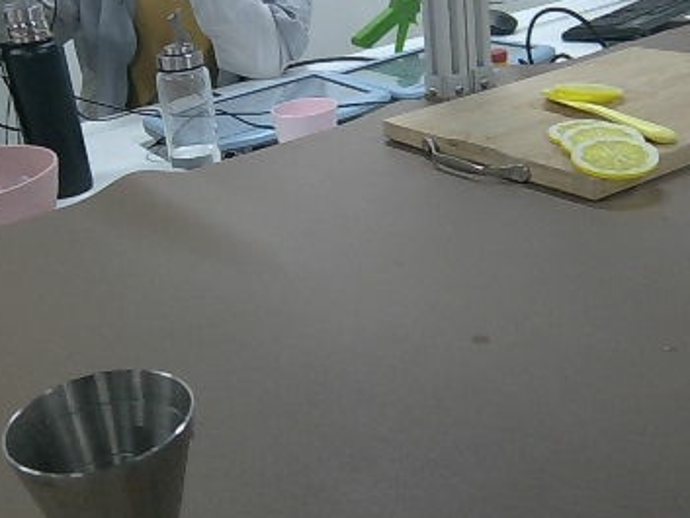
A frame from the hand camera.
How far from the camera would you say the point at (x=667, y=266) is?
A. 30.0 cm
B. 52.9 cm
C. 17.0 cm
B
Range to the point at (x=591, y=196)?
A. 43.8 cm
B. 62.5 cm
B
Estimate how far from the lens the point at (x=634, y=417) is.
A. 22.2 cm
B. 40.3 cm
B
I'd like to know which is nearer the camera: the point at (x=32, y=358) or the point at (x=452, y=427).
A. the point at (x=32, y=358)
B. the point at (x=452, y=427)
B
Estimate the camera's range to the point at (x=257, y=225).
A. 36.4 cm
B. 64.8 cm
B
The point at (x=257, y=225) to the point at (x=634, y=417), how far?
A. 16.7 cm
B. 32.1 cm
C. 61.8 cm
B
